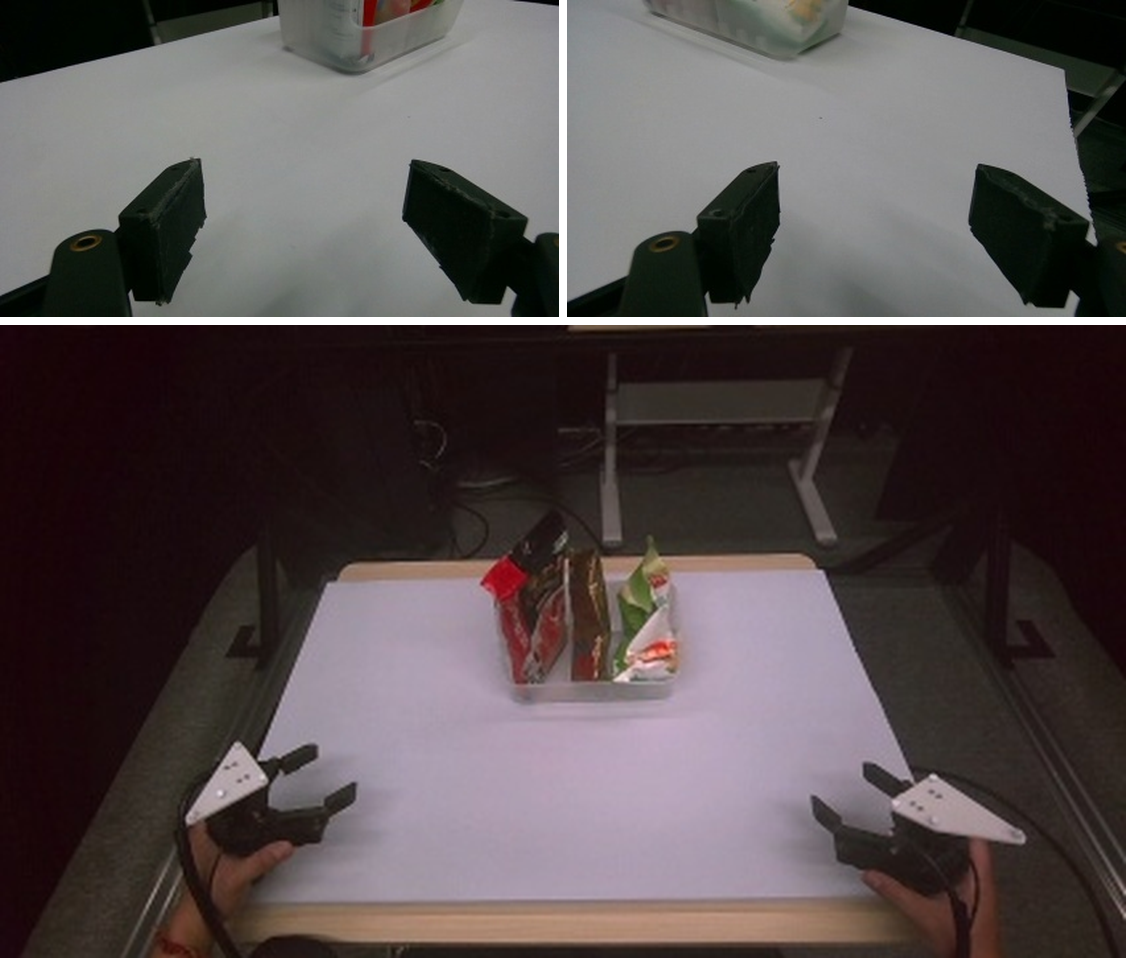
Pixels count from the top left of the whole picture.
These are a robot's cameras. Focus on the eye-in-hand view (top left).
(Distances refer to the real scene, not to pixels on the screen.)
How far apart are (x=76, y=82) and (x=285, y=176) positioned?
0.905 feet

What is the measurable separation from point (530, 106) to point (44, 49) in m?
1.714

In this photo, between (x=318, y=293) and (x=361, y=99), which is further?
(x=361, y=99)

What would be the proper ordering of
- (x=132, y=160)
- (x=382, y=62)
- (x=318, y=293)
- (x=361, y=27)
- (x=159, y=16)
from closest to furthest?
(x=318, y=293) → (x=132, y=160) → (x=361, y=27) → (x=382, y=62) → (x=159, y=16)

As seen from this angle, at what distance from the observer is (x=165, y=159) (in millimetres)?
213

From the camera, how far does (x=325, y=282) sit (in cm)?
14.0

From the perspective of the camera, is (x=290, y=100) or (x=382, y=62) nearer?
(x=290, y=100)

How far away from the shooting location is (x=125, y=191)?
0.622ft

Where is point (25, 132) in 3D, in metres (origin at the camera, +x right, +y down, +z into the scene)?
(-0.218, -0.022, 0.244)

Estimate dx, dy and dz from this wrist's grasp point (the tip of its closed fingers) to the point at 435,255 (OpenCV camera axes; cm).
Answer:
(3.7, 2.1, -2.9)

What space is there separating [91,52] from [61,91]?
122.8 centimetres

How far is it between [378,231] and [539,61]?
1.107 ft

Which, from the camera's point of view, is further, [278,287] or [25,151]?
[25,151]

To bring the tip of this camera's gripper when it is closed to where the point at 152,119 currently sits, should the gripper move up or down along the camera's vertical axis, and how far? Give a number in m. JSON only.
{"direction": "up", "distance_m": 0.042}

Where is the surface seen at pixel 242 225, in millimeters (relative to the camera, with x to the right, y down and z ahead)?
(-22, 39, 167)

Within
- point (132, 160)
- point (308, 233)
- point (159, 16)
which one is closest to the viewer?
point (308, 233)

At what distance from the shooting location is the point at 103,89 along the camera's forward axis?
30.1 cm

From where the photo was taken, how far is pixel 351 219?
0.168 m

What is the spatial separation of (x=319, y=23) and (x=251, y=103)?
0.117 metres

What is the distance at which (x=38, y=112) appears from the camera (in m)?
0.268

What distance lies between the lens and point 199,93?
289 millimetres

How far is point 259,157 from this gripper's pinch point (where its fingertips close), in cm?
10.2

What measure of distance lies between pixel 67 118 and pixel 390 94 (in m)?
0.305

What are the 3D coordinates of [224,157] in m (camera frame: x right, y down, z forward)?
(-0.041, -0.001, 0.213)

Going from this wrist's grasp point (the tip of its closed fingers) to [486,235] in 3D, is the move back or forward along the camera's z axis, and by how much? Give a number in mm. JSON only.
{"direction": "back", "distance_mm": 47}

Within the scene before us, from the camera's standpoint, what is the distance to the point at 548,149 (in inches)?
8.33

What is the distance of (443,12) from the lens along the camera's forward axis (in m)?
0.350
